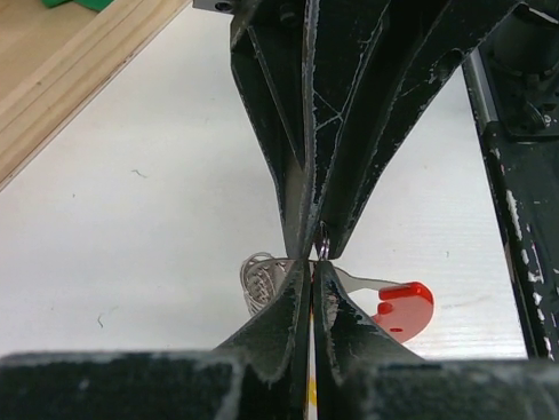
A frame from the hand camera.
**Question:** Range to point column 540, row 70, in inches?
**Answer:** 15.5

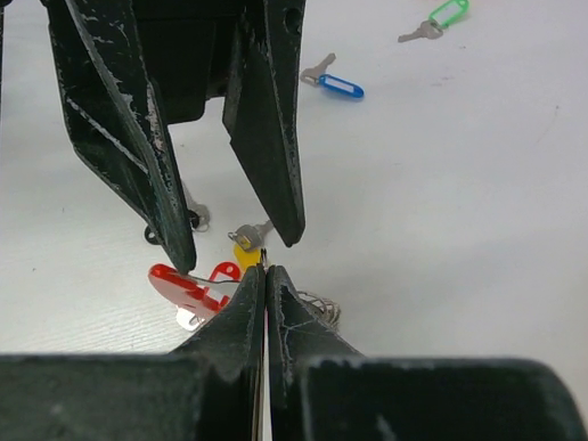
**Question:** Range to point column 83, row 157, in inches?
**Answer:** 6.7

